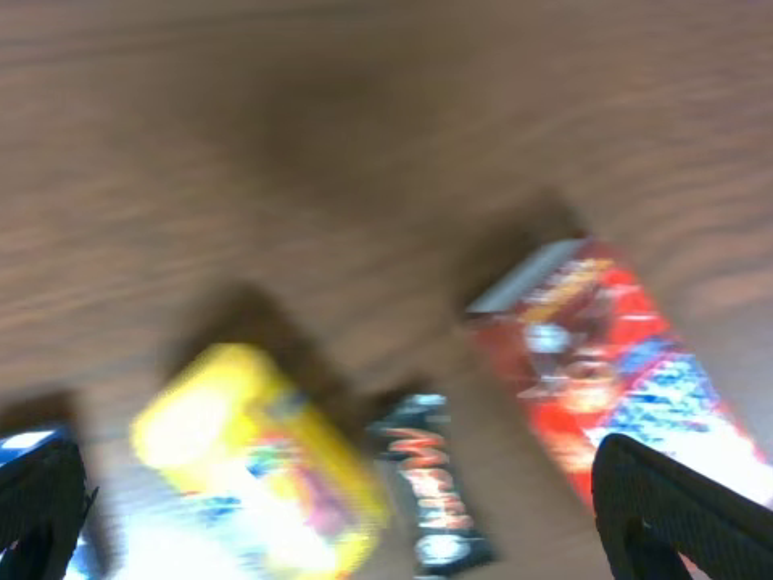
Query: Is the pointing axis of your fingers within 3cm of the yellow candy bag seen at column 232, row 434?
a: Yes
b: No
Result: b
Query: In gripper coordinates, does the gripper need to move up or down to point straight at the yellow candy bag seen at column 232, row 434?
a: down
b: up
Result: a
